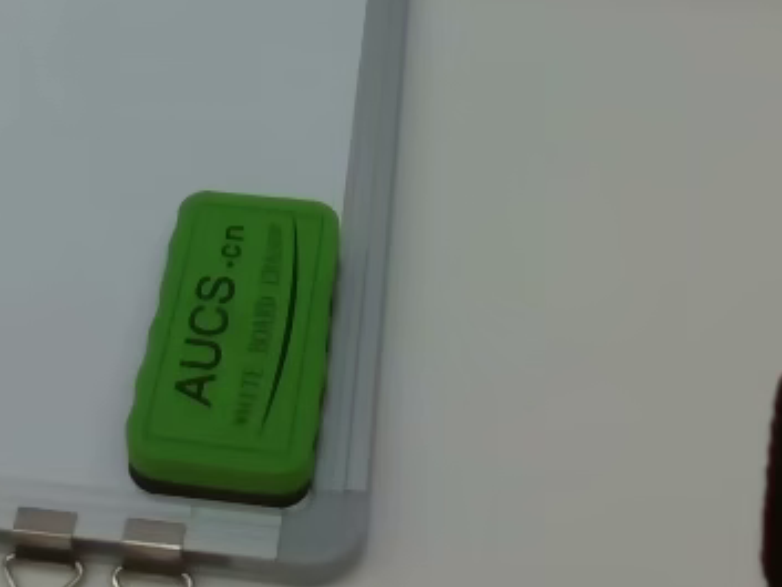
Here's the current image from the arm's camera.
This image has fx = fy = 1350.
Forward distance along the gripper's axis, fingertips to the green eraser?
Answer:
The green eraser: 25.3 cm.
How far is the green eraser laterally from where the fingertips are?
Answer:
From here, 0.6 cm left.
